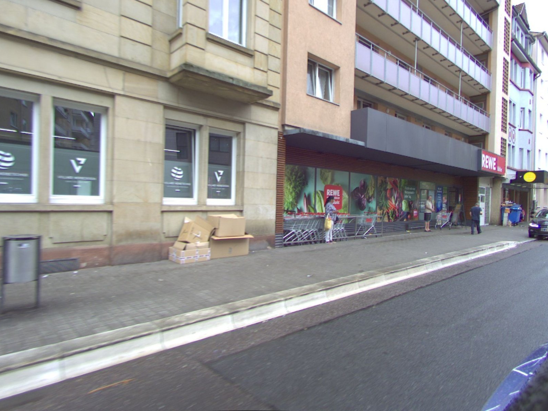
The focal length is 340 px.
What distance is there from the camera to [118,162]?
6624 mm

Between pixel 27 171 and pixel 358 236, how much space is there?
11.3m

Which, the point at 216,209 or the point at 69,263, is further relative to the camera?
the point at 216,209

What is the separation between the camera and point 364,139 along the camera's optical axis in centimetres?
1163

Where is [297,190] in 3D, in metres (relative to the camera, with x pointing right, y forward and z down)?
(0.81, 11.95, -0.49)

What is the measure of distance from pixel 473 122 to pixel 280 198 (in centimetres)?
1679

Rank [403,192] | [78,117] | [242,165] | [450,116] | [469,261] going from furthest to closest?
[450,116] → [403,192] → [78,117] → [469,261] → [242,165]

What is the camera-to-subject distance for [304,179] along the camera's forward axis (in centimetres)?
1228

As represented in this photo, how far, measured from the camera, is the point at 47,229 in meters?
5.84

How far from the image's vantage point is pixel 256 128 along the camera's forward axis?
360 inches

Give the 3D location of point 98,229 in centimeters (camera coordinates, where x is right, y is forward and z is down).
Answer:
(-343, 644, 45)

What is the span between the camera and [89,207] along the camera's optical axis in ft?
20.6

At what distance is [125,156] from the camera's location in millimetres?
6704

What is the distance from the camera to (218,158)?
11.4 m

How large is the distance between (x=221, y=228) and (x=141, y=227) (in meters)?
1.76

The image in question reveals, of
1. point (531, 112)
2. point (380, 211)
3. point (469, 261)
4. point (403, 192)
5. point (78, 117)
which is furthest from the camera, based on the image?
point (531, 112)

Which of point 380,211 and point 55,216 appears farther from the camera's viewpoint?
point 380,211

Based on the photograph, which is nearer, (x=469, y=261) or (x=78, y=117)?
(x=469, y=261)

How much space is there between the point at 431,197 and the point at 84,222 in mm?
16911

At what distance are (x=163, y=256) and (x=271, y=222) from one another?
329cm

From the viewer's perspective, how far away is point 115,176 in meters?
6.61

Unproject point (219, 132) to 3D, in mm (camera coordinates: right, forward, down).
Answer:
(-1414, 8717, -1831)

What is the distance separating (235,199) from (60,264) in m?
4.36
